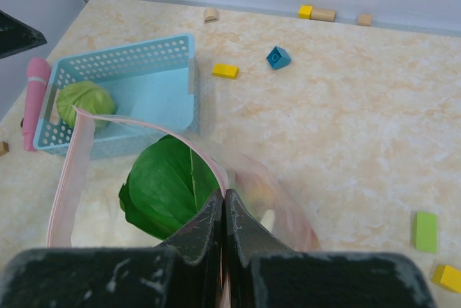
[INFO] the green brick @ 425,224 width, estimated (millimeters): 30
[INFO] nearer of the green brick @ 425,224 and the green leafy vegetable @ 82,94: green brick
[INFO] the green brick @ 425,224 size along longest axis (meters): 0.054
